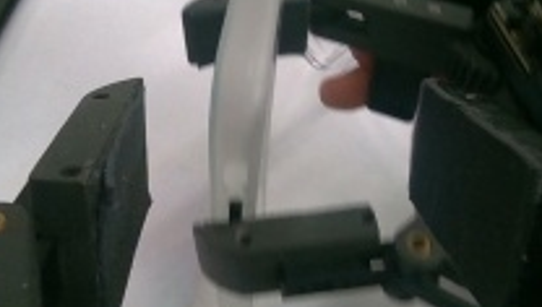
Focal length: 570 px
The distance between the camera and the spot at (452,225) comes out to 93 millimeters.
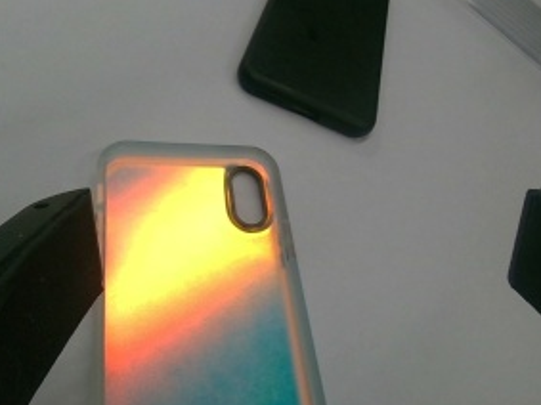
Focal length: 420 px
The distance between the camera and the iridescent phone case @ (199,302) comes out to 154 millimeters.
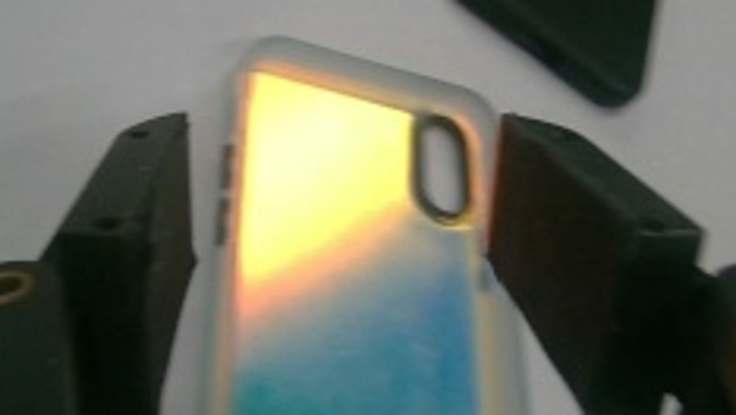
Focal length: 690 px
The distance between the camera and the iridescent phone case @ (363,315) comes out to 162 millimeters.
